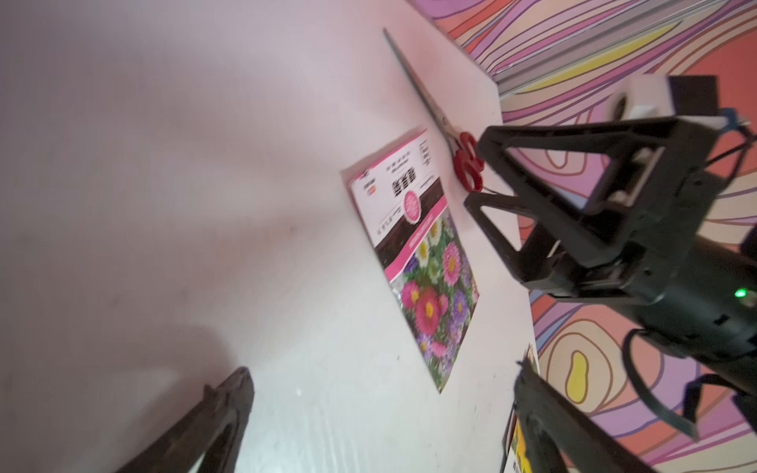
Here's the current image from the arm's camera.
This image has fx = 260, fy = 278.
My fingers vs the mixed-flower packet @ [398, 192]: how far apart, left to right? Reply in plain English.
Something like 1.3 cm to the right.
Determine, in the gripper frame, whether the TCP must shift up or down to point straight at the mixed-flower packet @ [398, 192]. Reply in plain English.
Go up.
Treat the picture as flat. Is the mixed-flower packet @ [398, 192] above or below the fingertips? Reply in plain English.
The mixed-flower packet @ [398, 192] appears above the fingertips in the picture.
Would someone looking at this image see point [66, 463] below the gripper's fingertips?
Yes.
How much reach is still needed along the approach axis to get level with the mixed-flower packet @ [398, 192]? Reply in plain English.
It's 12.1 cm.
